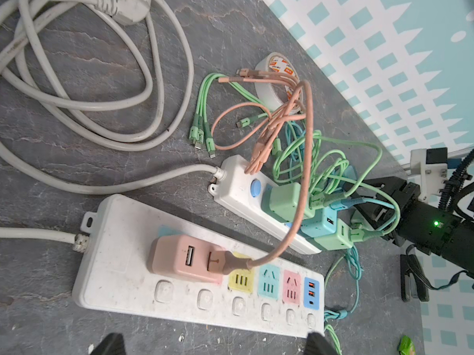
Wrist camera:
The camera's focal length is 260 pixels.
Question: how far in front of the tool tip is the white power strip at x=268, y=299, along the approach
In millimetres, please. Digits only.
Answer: 143

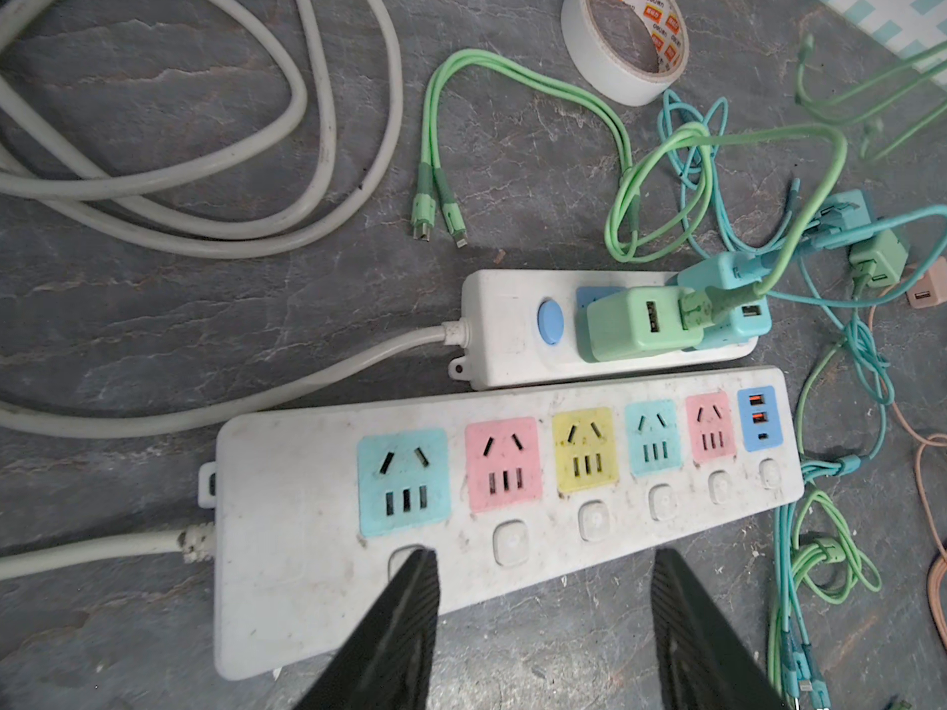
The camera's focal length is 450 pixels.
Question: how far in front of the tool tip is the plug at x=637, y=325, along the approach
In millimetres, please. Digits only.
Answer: 100

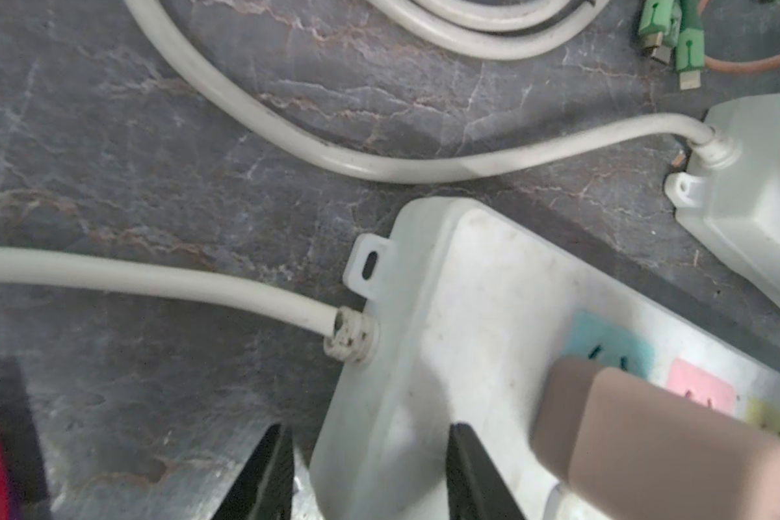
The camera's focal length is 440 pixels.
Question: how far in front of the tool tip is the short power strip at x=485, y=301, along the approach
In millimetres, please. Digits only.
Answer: 19

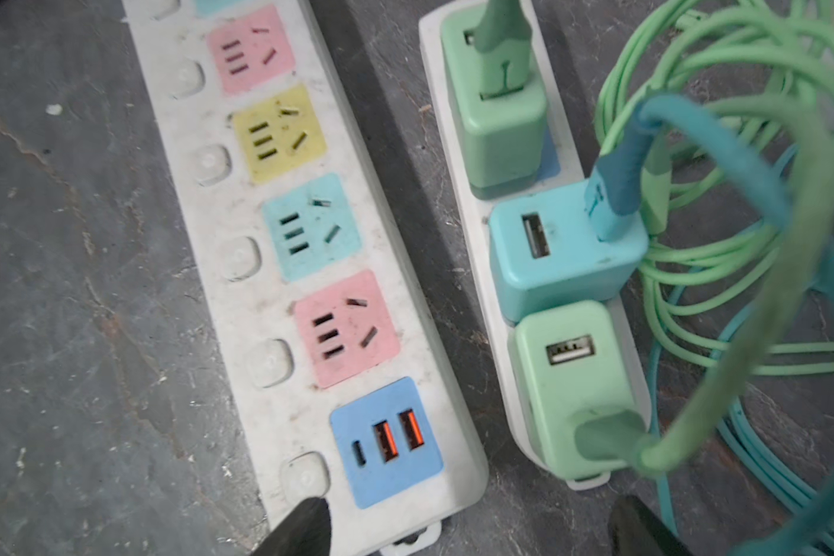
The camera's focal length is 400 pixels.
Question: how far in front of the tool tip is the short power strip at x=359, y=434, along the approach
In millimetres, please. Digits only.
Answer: 48

